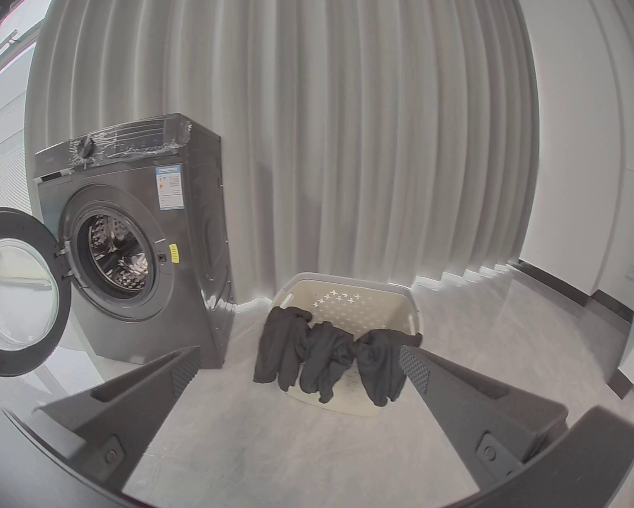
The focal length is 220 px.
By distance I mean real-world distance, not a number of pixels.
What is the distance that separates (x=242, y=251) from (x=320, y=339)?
0.68 meters

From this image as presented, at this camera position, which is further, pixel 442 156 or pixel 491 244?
pixel 491 244

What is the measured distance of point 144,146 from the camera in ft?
1.28

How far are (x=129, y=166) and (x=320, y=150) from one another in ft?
2.40

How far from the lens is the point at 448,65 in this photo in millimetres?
852

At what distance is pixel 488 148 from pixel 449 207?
498mm

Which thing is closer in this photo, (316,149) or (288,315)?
(288,315)

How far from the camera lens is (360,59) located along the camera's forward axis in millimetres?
751

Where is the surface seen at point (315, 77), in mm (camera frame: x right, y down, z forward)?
(5, -766, 764)

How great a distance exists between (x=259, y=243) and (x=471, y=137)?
4.492 ft

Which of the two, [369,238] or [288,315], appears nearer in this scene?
[288,315]

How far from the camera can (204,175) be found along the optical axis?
0.61 m

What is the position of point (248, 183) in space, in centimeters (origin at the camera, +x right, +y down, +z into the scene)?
(-30.9, -32.0, 92.2)

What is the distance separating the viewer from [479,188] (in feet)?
3.76

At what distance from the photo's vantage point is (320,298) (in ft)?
2.44

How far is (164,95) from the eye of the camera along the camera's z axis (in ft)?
2.29

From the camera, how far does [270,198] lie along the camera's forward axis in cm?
91.5

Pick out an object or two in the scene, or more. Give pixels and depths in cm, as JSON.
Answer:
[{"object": "laundry basket", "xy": [365, 294], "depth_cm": 69.3}]
